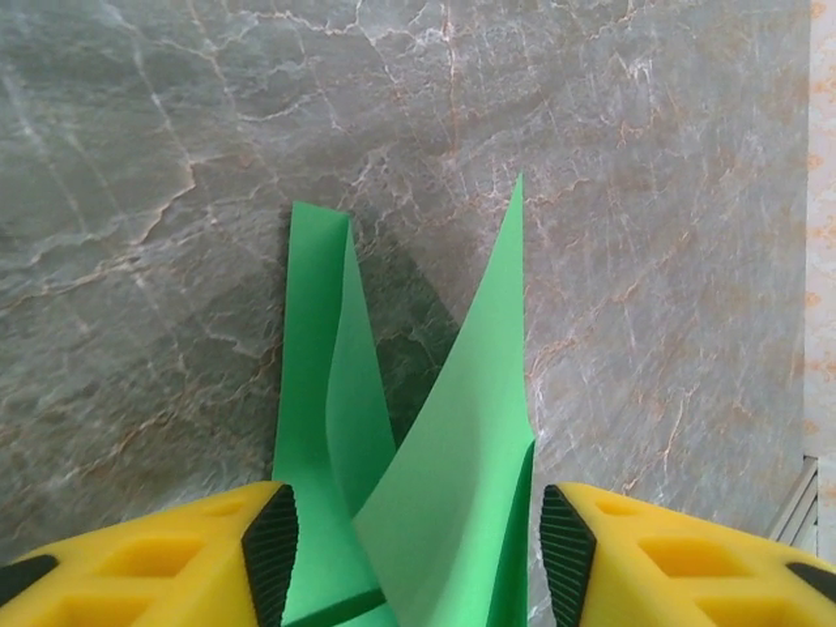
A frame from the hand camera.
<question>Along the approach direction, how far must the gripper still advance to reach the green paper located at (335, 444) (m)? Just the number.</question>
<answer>0.030</answer>
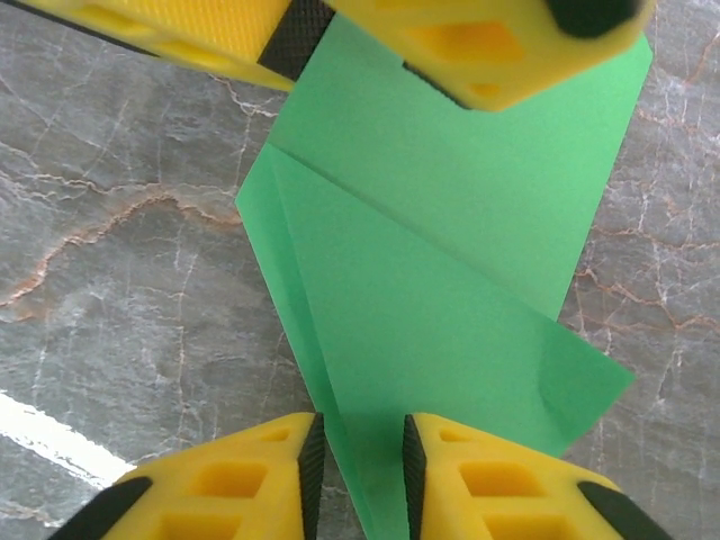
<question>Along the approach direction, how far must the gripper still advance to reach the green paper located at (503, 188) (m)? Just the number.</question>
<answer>0.054</answer>
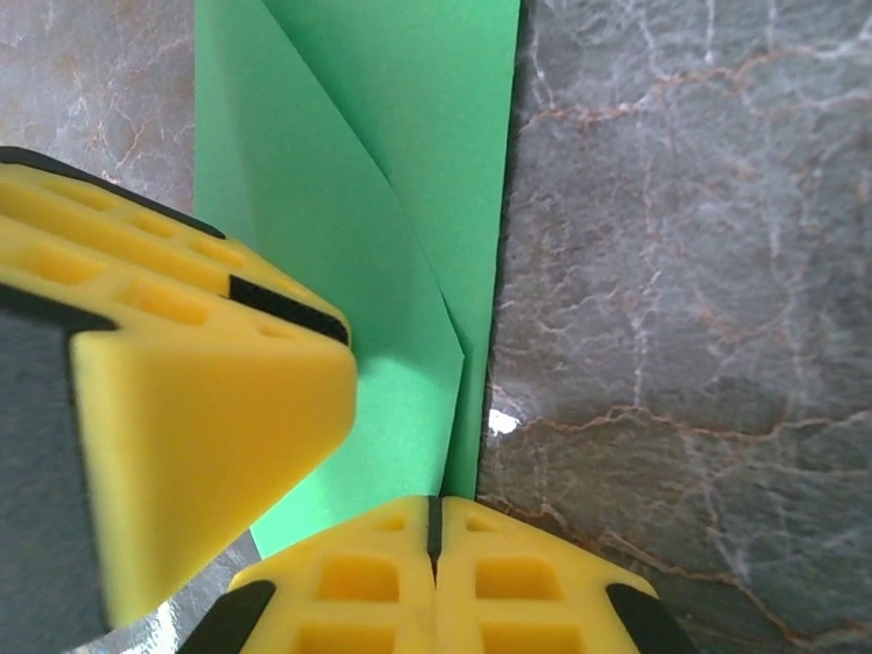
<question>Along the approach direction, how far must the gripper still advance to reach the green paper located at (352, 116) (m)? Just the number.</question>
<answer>0.032</answer>
